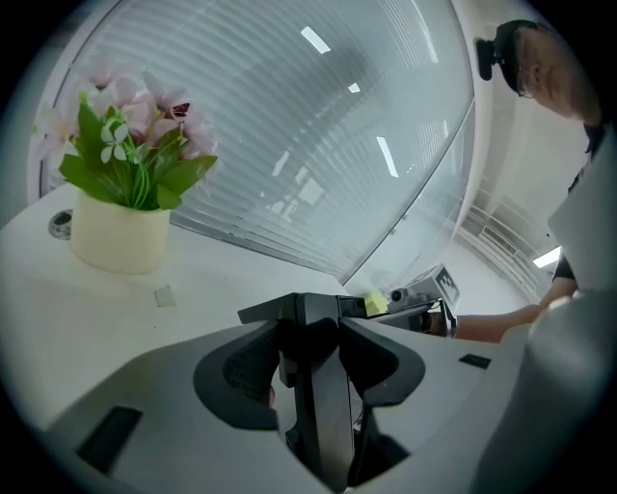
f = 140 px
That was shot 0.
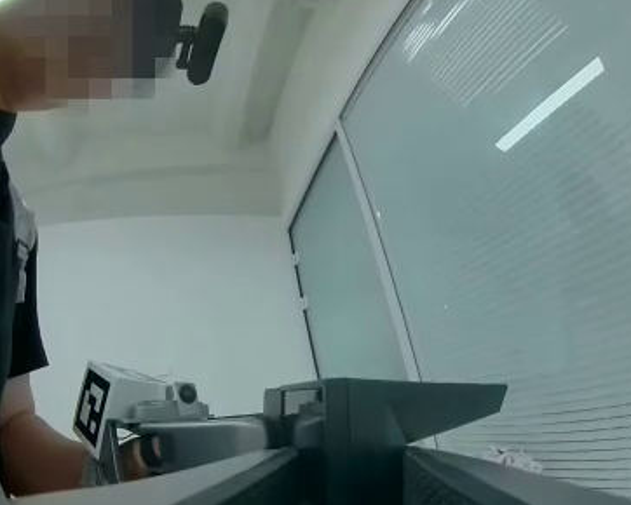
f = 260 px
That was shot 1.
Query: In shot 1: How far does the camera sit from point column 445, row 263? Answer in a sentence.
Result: I'd say 68.1 centimeters.
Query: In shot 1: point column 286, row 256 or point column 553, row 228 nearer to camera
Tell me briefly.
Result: Point column 553, row 228, I think.
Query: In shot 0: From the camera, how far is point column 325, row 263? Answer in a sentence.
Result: Point column 325, row 263 sits about 56.5 centimeters away.
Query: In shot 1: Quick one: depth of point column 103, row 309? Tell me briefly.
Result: Looks like 139.9 centimeters.
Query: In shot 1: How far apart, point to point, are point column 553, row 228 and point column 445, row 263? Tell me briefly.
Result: Straight line: 30.2 centimeters.
